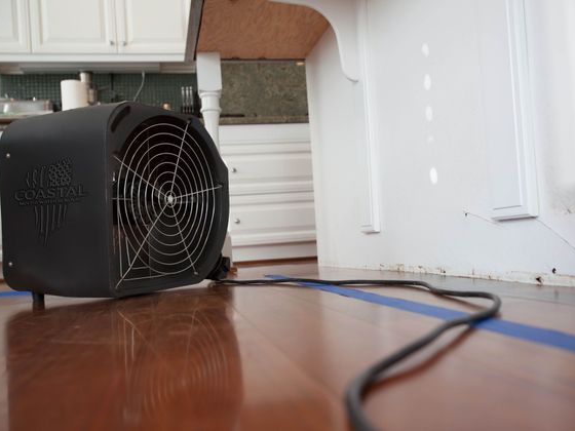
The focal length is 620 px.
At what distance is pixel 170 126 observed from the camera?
1.28 meters

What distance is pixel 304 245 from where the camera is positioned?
11.5 feet

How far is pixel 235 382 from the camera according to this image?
414 mm

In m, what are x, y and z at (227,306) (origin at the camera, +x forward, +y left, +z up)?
(0.96, 0.09, -0.14)

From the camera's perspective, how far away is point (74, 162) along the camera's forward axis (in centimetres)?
110

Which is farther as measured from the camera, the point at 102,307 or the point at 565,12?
the point at 102,307

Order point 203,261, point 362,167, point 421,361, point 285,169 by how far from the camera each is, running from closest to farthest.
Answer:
1. point 421,361
2. point 203,261
3. point 362,167
4. point 285,169

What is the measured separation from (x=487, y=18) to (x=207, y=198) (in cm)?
67

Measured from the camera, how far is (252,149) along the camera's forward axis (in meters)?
3.39

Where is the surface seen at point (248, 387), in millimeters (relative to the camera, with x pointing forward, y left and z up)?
(395, 24, -109)

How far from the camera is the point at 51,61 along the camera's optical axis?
375 centimetres

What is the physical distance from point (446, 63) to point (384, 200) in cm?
51

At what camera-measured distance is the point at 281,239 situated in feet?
11.3

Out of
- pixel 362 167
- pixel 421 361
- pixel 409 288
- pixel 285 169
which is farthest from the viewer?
pixel 285 169

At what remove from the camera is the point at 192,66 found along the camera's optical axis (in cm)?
405

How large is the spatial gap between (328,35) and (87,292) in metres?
1.34

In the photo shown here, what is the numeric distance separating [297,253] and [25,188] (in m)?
2.39

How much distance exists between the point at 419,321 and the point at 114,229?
2.20 ft

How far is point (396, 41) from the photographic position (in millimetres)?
1467

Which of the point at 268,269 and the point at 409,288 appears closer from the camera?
the point at 409,288

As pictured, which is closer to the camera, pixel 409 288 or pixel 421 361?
pixel 421 361

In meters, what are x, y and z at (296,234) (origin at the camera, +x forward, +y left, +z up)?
(3.45, -0.05, -0.11)

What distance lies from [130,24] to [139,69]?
0.31m
